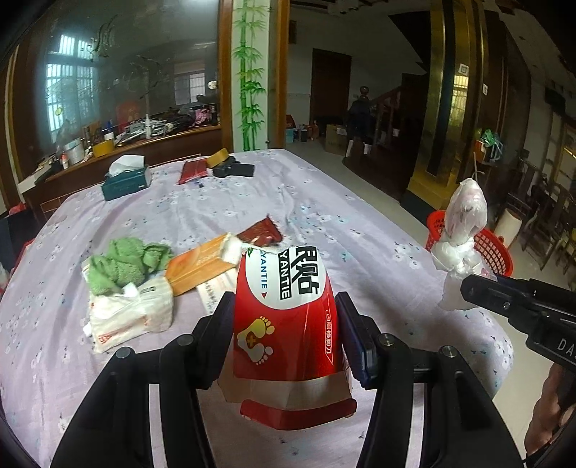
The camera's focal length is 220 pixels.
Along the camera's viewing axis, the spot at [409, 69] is 10.8 ft out.
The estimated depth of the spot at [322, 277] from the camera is 0.3 ft.
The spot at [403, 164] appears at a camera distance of 7.8 ft.
